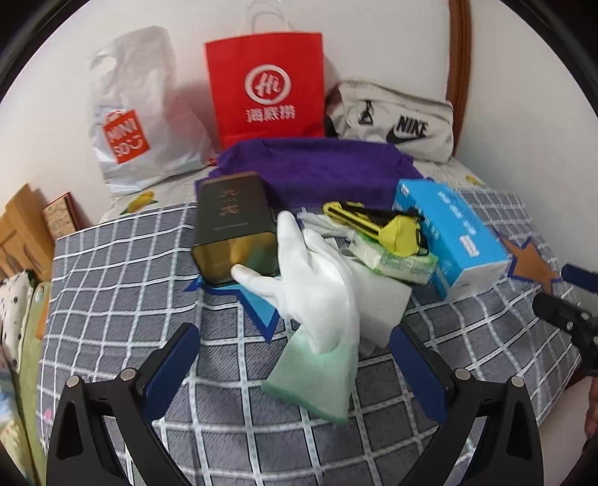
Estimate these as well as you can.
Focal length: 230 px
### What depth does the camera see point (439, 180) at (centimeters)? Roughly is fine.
39 cm.

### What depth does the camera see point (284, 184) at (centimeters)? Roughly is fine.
29 cm.

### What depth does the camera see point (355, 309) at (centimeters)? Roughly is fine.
14 cm.

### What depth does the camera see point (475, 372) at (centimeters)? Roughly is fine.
15 cm.

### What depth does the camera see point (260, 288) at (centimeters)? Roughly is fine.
18 cm.

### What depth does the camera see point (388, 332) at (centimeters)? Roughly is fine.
16 cm.

